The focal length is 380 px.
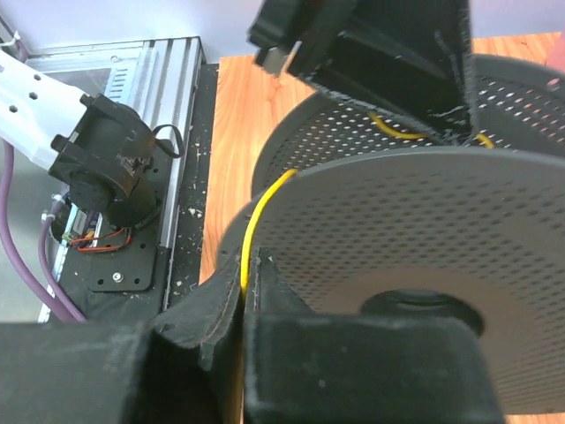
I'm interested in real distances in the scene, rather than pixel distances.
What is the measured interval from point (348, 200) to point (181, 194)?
0.376 meters

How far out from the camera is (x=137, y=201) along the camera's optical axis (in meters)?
0.388

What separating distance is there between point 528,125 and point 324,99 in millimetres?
86

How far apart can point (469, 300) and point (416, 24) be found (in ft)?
0.355

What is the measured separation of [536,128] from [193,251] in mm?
351

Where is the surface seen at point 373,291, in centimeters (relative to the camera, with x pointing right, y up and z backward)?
(3.8, -3.3, -16.1)

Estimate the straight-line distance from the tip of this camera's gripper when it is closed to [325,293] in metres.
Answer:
0.044

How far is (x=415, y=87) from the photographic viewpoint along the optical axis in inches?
6.06

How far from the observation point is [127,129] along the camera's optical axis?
1.081 feet

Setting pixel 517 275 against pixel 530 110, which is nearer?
pixel 517 275

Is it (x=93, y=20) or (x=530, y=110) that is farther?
(x=93, y=20)

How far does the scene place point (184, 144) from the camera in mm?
498

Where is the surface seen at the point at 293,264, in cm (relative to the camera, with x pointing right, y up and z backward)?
(0.4, -2.2, -15.9)

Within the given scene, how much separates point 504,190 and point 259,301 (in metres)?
0.079

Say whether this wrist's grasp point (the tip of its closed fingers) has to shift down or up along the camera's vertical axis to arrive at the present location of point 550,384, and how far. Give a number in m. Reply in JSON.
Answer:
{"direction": "down", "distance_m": 0.065}

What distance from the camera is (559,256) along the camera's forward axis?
0.416 ft

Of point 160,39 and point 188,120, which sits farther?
point 160,39

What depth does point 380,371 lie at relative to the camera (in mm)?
32

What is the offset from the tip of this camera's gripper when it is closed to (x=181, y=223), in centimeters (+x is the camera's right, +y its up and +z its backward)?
(-10.8, 0.3, -30.2)

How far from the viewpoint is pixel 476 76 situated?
153mm

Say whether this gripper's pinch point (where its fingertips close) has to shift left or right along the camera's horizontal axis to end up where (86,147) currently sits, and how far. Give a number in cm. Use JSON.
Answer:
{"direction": "left", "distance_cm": 14.9}

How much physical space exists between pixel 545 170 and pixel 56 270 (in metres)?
0.447

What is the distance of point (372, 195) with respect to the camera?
124 millimetres

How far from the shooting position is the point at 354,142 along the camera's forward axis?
0.183 metres

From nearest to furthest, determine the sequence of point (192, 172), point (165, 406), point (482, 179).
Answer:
point (165, 406)
point (482, 179)
point (192, 172)

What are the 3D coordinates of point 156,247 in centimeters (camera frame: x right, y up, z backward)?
(-13.8, -3.9, -40.8)

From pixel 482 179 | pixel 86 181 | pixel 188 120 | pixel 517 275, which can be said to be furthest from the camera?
pixel 188 120
